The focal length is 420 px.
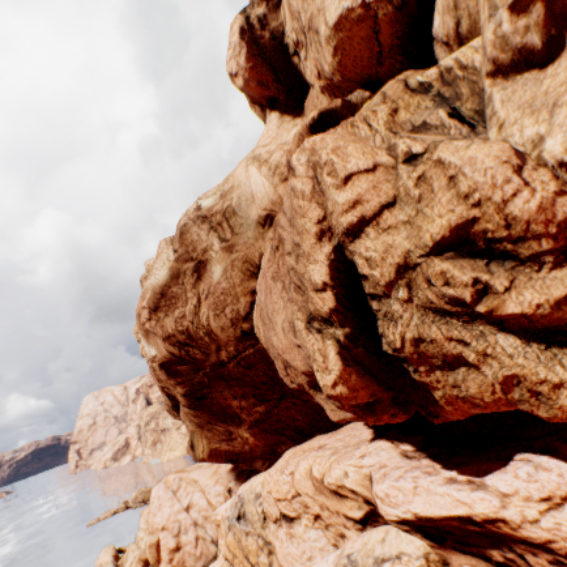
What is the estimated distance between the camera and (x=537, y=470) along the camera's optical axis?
37.4 ft

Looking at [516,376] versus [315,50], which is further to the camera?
[315,50]

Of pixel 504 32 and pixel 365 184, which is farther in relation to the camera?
pixel 365 184

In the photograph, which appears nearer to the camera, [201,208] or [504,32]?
[504,32]

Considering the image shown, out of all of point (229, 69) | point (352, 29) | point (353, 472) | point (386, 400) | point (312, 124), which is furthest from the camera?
point (229, 69)

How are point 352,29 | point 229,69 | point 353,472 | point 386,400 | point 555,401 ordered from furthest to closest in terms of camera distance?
point 229,69 → point 353,472 → point 352,29 → point 386,400 → point 555,401

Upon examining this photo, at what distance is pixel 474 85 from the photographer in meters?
9.92

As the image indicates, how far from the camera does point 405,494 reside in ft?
41.8

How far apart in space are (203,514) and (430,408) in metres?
25.3

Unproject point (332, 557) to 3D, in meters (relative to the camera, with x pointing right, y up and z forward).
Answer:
(2.06, -11.63, 16.79)

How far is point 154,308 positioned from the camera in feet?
71.9

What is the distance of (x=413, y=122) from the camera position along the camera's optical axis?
427 inches

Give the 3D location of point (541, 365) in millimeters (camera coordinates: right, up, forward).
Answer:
(4815, -1618, 8470)

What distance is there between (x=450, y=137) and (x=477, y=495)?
9.11 meters

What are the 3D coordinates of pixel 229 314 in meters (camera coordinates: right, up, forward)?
(-2.76, -1.59, 20.42)

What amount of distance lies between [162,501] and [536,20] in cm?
3531

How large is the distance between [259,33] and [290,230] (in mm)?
11054

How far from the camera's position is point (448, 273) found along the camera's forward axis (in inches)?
342

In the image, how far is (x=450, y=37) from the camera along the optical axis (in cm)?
1073

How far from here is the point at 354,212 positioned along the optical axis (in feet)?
32.6

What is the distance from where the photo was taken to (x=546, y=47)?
7638mm

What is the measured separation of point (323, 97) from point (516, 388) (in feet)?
43.9

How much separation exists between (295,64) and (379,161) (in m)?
12.1
